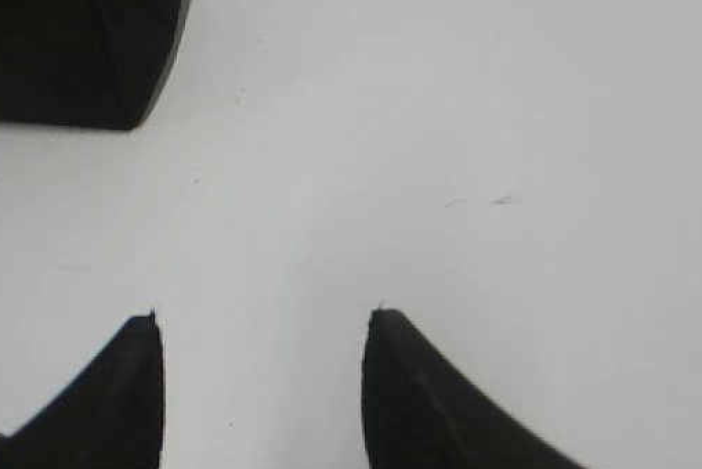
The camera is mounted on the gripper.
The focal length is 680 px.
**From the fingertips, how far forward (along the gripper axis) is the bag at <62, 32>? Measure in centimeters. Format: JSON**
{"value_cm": 26.8}

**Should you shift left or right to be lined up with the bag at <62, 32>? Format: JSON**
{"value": "left"}

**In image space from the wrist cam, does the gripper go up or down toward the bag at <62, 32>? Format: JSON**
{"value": "up"}

